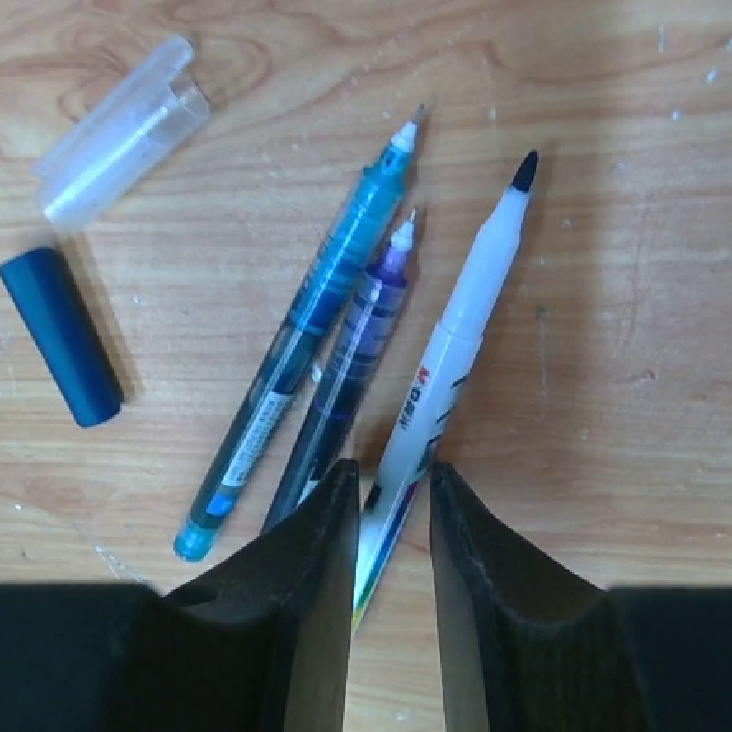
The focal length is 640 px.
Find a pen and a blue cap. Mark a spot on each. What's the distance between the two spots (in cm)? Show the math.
Pen: at (454, 347), depth: about 12.8 cm
Blue cap: at (46, 297), depth: about 13.9 cm
Gap in the image plane: about 8.9 cm
Depth gap = 13.9 - 12.8 = 1.1 cm
Distance = sqrt(gap in the image plane^2 + depth gap^2) = sqrt(8.9^2 + 1.1^2) = 9.0 cm
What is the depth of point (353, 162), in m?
0.12
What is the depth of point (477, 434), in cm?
14.5
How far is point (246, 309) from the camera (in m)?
0.14
